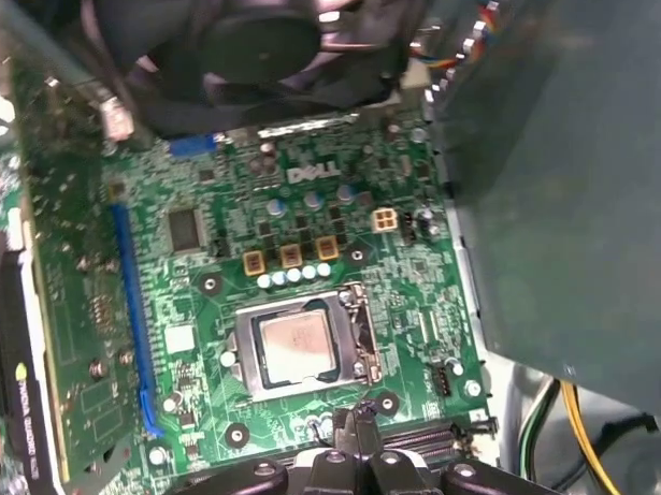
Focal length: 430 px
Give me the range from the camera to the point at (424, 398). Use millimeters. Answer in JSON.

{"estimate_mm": 212}

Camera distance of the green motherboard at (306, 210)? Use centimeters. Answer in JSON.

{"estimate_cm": 21.8}

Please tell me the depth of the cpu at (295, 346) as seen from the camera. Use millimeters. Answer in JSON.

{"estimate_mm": 205}

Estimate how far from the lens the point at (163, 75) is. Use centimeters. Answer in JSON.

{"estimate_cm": 14.1}

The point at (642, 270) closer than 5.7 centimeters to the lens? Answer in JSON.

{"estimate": false}

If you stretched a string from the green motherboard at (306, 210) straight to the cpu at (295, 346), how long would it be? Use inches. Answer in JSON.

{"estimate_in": 2.7}

